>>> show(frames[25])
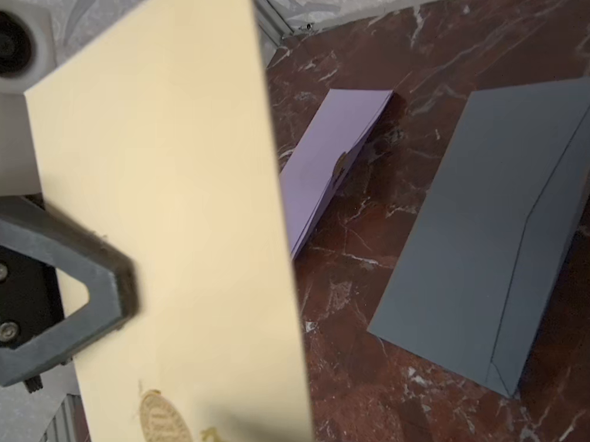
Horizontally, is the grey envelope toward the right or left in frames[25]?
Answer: Right
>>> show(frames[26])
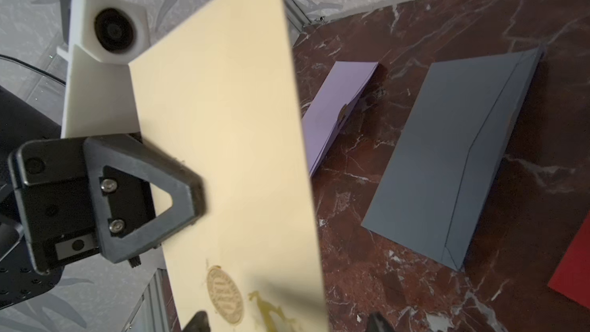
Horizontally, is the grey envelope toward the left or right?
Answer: Right
